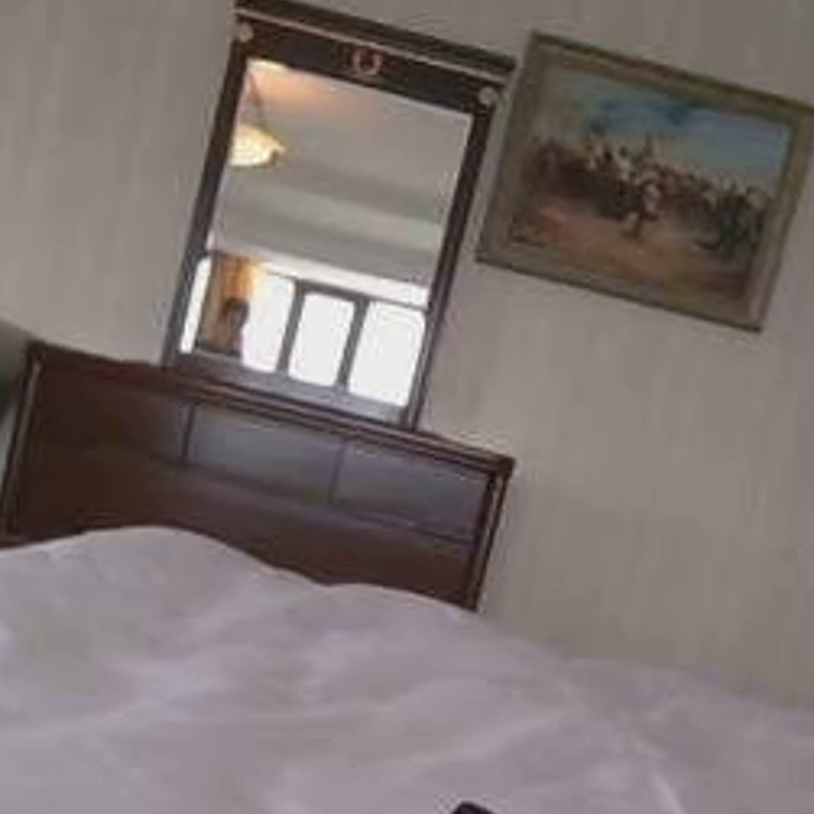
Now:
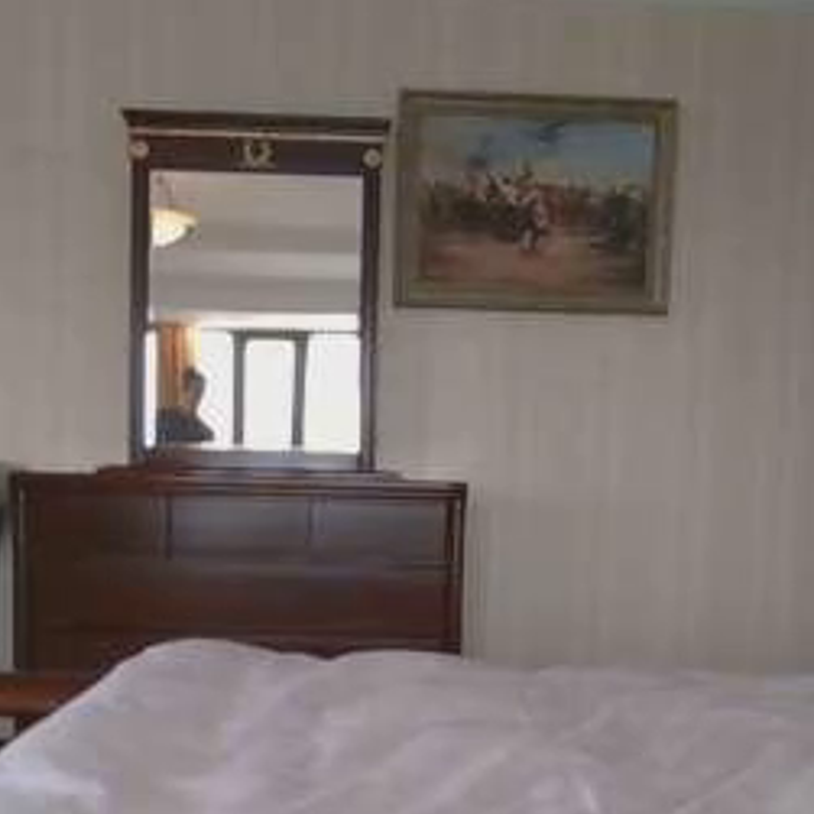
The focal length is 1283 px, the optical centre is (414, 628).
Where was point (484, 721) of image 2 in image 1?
[522, 684]
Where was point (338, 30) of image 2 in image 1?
out of view
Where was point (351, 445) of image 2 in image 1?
[398, 401]
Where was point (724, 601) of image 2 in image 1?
[755, 648]
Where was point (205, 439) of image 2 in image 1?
[245, 366]
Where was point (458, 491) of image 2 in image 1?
[503, 466]
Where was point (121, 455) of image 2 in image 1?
[153, 356]
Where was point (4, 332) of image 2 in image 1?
[58, 197]
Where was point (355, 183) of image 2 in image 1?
[463, 120]
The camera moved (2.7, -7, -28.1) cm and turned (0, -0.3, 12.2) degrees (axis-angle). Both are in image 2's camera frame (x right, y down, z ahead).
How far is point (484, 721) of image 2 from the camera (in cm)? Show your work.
Same point in image 1: (522, 684)
Lens distortion: small
With the camera's turn undone = (522, 684) rotated by (0, 0.3, -12.2) degrees = (538, 659)
Parallax in y = 659 - 721 = -62 px
Pixels from centre = 659 - 628 = 31 px
Depth = (focal length · move down - pixels from centre · move ahead) / parallax = (1283 · (-7) - 31 · (-28.1)) / (-62) = (-8981 - (-871.1)) / (-62) = -8109.9 / (-62) = 130.8 cm
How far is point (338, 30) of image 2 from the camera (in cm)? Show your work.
Same point in image 1: out of view, so can't triangulate
Estimated depth ≈ 363.9 cm
